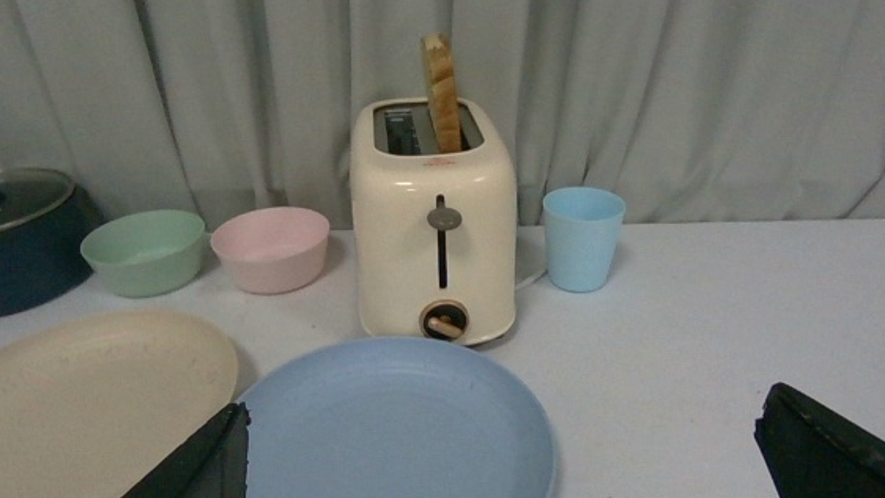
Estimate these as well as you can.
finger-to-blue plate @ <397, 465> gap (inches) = 13.3
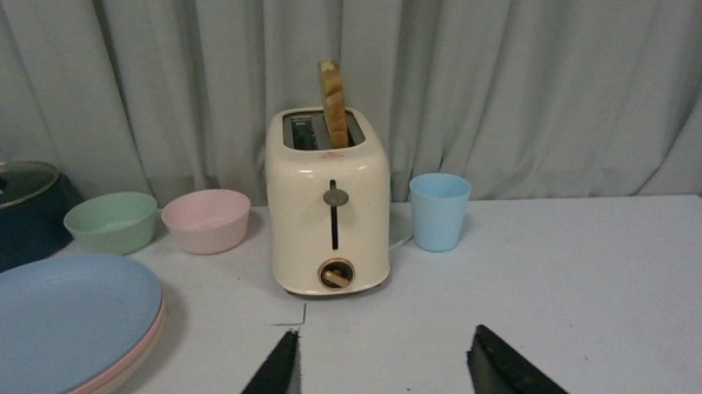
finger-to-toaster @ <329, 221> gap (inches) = 14.6
